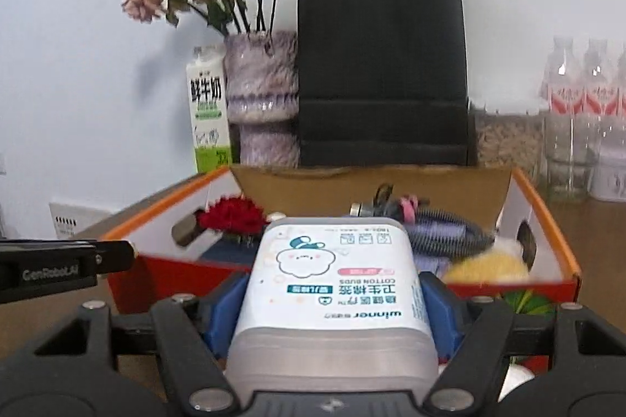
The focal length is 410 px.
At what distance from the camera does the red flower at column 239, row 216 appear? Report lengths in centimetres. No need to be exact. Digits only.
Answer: 34
